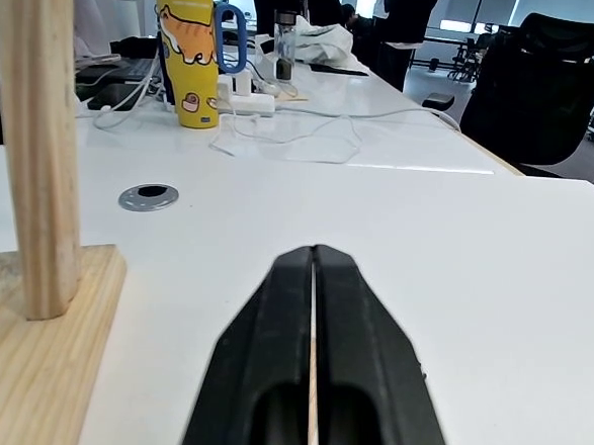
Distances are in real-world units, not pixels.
Any idea how far the spot at pixel (545,411) is from the spot at pixel (51,318)? -> approx. 28.8cm
distance from camera to the spot at pixel (545,411)? -> approx. 16.6cm
Tell me the distance between the spot at pixel (67,220) and the spot at pixel (423,293). -> approx. 24.3cm
distance from camera to the spot at pixel (512,304)? -> approx. 23.7cm
What is the direct line distance between the spot at pixel (74,173) and the spot at pixel (4,278)? -> approx. 9.7cm
quick q: the spot at pixel (67,220) farther from cam than the spot at pixel (423,293)? Yes or no? -> no
At what distance from the camera does the spot at pixel (74,173) appear? -> approx. 16.5cm
Give the depth of the spot at pixel (51,318) relative to the camera. -> approx. 17.3cm
